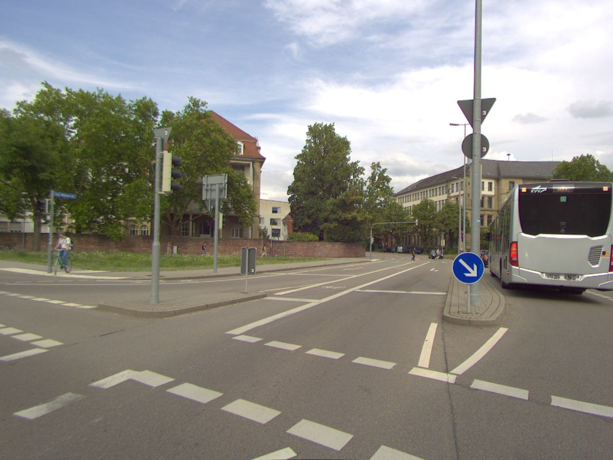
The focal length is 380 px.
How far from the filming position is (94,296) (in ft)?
31.0

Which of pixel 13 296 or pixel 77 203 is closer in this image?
pixel 13 296

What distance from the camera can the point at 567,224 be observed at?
9.90 m

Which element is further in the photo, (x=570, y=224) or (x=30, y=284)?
(x=30, y=284)

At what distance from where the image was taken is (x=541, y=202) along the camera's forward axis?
33.3 ft

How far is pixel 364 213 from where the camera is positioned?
58301 millimetres

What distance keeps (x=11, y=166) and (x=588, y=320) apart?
32393 mm

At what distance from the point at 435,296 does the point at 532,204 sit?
11.9 feet

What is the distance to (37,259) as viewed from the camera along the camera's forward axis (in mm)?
20695

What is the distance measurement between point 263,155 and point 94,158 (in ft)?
81.2

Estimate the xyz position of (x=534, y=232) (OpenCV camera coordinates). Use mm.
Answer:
(6252, 79, 10177)

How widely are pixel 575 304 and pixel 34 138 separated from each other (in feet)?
104

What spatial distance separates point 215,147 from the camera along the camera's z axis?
1789 inches

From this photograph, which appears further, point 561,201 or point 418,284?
point 418,284

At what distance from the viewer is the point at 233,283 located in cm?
1343

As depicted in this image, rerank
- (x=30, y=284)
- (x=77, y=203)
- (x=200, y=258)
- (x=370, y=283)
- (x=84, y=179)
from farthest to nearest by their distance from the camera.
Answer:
1. (x=84, y=179)
2. (x=77, y=203)
3. (x=200, y=258)
4. (x=370, y=283)
5. (x=30, y=284)

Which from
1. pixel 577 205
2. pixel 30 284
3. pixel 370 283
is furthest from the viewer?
pixel 370 283

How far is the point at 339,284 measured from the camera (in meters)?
13.2

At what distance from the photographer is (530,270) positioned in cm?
1019

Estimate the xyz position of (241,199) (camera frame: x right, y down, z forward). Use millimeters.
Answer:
(-8778, -3920, 50966)

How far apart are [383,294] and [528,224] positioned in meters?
4.41

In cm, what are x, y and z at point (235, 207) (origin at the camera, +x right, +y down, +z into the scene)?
(-943, -283, 5076)

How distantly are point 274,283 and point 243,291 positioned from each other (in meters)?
3.13
